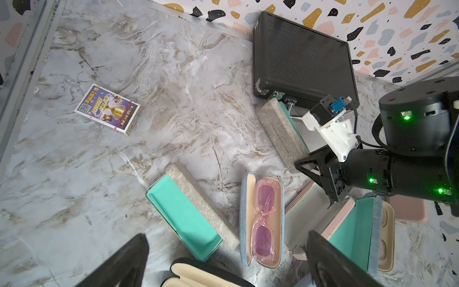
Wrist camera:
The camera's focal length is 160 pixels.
What is the Euclidean distance from the gripper fingertips to the card pack at (107, 109)? Approximately 31.8cm.
